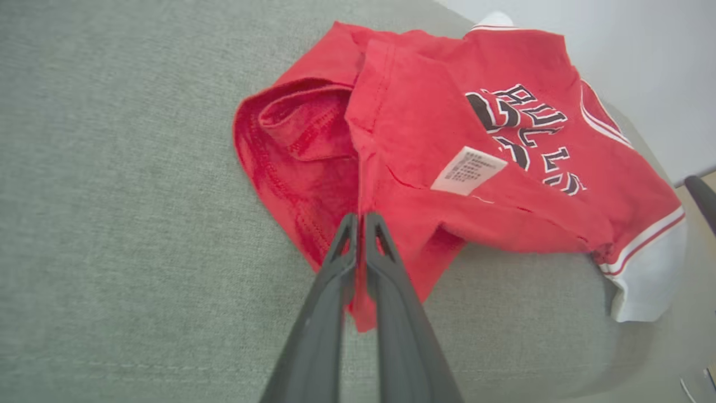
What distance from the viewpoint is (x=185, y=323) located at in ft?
0.404

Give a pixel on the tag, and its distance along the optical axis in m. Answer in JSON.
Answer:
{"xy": [468, 170], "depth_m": 0.147}

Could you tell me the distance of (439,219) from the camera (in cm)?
14.8

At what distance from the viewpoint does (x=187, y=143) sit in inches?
5.72

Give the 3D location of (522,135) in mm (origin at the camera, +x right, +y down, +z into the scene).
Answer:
(162, -78, 264)

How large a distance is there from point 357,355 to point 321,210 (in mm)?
83

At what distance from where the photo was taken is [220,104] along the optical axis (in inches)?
6.28

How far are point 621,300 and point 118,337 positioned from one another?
1.255 ft

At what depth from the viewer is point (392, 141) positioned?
0.159 metres

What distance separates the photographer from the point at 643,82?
2.186 ft

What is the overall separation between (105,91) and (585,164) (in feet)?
1.313

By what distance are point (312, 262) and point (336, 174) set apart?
0.176ft

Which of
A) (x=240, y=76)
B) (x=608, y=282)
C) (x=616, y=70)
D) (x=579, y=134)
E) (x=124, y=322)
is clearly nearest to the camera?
(x=124, y=322)

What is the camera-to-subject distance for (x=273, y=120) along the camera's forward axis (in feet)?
0.486

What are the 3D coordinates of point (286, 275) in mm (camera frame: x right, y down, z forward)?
(-38, 33, 145)

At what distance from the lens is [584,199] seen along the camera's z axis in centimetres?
24.5

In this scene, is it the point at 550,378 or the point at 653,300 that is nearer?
the point at 550,378
